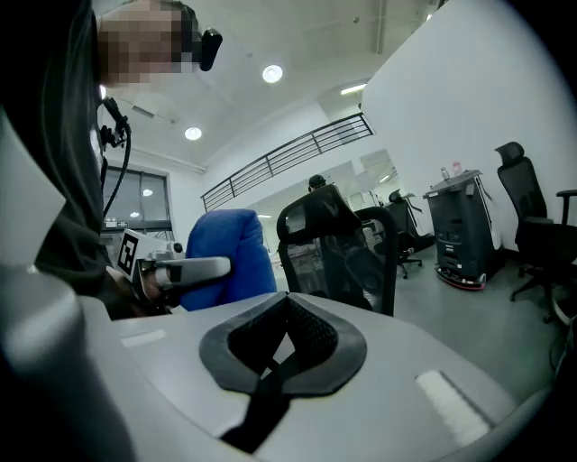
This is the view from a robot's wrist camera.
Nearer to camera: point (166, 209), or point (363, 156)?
Point (363, 156)

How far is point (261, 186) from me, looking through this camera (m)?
Around 3.79 metres

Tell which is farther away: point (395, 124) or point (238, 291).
Point (395, 124)

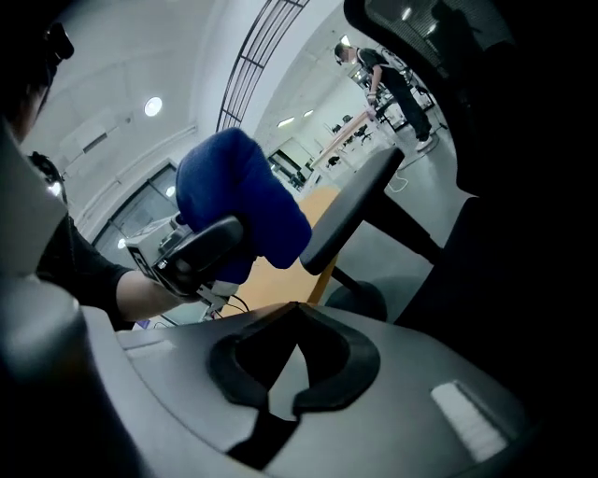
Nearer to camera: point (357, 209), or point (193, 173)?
Point (193, 173)

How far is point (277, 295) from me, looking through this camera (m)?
Around 0.33 metres

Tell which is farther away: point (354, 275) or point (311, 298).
Point (354, 275)

